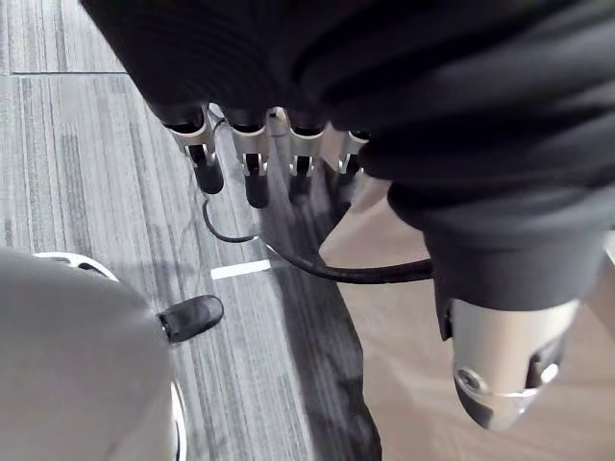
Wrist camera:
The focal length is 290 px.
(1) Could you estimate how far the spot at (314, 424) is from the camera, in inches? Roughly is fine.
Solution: About 23 in
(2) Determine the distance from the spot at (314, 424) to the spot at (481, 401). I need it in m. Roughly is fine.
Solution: About 0.58 m
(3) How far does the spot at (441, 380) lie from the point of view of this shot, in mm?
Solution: About 383 mm
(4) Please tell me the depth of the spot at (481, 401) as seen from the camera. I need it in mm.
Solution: About 91 mm
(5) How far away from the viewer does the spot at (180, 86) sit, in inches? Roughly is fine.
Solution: About 3 in
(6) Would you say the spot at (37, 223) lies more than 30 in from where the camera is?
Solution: No
